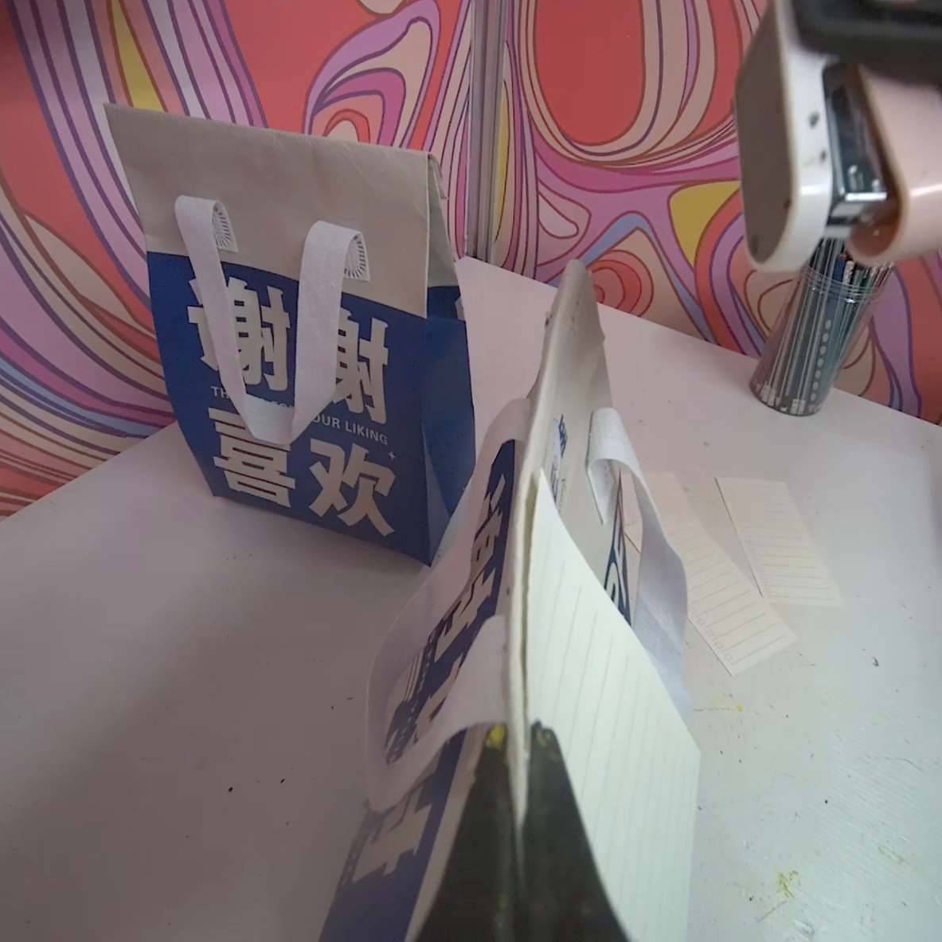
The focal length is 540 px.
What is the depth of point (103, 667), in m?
0.347
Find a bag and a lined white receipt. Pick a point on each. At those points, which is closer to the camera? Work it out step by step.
Bag: pixel (310, 326), depth: about 30.5 cm
Lined white receipt: pixel (782, 555), depth: about 46.9 cm
Compare the depths: 30.5 < 46.9
Answer: bag
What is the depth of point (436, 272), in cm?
32.5
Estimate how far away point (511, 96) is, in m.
0.753
